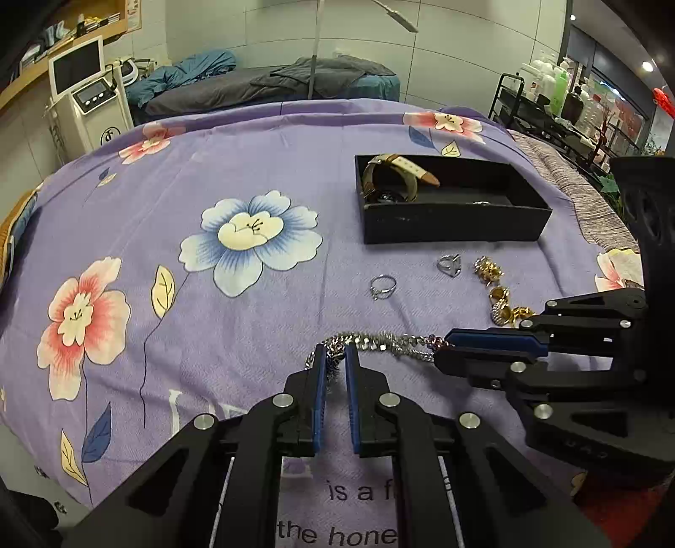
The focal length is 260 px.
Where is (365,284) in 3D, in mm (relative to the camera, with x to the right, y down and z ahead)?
(22, 0, 197)

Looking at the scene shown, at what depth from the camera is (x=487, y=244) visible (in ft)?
0.715

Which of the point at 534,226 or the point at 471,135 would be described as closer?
the point at 534,226

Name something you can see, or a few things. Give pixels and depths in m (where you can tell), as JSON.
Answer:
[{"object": "open black rectangular box", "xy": [456, 219], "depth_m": 0.202}, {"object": "tan-strap wristwatch", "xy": [397, 177]}]

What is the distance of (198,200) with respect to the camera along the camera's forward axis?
0.269 metres

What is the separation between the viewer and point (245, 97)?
30.25 inches

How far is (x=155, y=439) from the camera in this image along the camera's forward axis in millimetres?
114

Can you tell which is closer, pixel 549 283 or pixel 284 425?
pixel 284 425

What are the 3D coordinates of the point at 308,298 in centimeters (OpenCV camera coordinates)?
(-2.1, 1.0, 18.9)

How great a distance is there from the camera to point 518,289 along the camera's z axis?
18.5cm

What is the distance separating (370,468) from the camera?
11.8 cm

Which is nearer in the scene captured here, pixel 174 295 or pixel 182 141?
pixel 174 295

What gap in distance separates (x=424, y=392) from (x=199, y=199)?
0.307 meters

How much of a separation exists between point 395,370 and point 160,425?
0.160 metres

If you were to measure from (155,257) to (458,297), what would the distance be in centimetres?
28.0

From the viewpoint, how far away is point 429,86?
1012mm

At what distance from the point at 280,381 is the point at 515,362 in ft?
0.426

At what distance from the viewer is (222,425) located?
0.070 m
